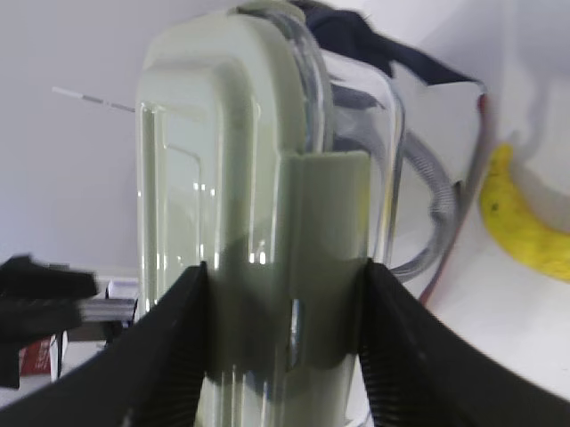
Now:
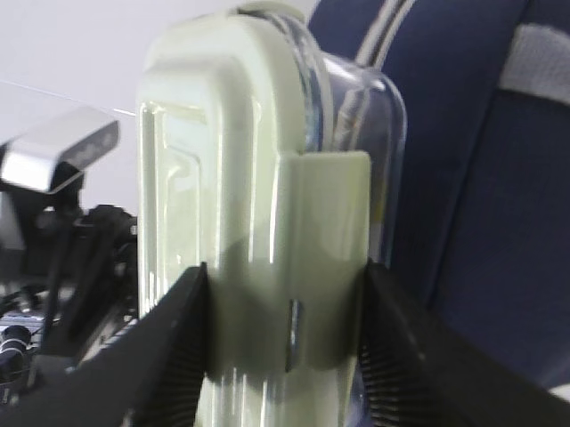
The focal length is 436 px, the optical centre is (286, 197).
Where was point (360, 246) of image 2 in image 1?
moved
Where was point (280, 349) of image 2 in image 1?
moved
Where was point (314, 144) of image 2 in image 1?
moved
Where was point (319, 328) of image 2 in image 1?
moved
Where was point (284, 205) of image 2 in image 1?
moved
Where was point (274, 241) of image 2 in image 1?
moved
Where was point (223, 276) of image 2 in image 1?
moved
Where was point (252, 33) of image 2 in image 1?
moved
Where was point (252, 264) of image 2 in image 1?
moved
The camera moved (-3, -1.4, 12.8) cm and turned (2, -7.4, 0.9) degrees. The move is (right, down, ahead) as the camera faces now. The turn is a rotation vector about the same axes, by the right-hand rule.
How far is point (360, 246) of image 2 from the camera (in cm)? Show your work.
Same point in image 1: it moved, so can't triangulate
Depth by eye ≈ 11.0 cm
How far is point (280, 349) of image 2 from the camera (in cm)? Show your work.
Same point in image 1: it moved, so can't triangulate
Depth by eye ≈ 10.5 cm
